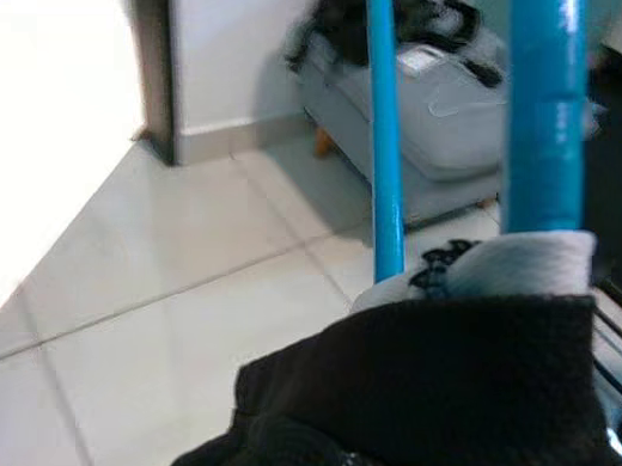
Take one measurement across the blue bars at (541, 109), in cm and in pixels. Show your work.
Physical size ≈ 1.1 cm
Endpoints: (510, 108), (581, 111)
Size in pixels = sqrt((581 - 510)^2 + (111 - 108)^2) = 71 px
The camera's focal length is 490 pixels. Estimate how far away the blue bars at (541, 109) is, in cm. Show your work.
Distance = focal length * physical size / size in pixels = 490 * 1.1 / 71 = 7.6 cm
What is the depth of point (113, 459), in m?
0.810
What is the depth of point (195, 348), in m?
0.964
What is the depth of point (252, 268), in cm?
112.2
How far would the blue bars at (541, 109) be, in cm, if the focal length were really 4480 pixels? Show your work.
Distance = focal length * physical size / size in pixels = 4480 * 1.1 / 71 = 69.4 cm
